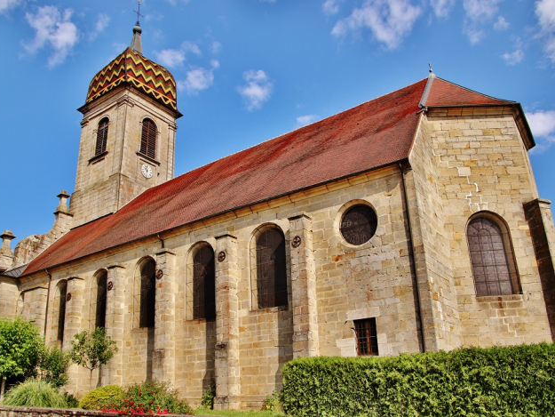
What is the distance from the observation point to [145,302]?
19.5 m

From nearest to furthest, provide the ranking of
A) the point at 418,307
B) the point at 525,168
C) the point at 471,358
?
the point at 471,358 → the point at 418,307 → the point at 525,168

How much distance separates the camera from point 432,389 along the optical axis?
31.3 ft

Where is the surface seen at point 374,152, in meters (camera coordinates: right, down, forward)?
(2.93, -1.70, 15.63)

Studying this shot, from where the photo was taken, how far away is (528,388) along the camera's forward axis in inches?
349

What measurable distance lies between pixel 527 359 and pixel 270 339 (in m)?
7.73

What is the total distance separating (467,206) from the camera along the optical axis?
15355 millimetres

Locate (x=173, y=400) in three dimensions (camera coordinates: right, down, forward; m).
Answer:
(-2.64, 4.88, 13.02)

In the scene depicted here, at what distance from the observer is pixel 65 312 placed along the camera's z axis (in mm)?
21776

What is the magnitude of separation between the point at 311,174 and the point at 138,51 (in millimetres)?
22493

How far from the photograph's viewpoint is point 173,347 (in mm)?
17392

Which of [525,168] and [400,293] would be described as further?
[525,168]

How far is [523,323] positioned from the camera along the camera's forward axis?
13880 millimetres

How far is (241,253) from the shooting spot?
55.1 feet

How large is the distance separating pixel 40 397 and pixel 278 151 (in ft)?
40.1

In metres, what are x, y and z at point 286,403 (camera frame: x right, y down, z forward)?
(0.19, 4.23, 11.19)

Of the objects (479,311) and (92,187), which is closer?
(479,311)

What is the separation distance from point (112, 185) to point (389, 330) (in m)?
19.8

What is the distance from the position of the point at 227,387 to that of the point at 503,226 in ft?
30.5

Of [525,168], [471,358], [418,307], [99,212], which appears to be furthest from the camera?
[99,212]

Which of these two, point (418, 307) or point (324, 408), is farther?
point (418, 307)

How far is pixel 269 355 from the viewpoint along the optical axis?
589 inches

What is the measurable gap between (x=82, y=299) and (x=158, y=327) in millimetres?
5792
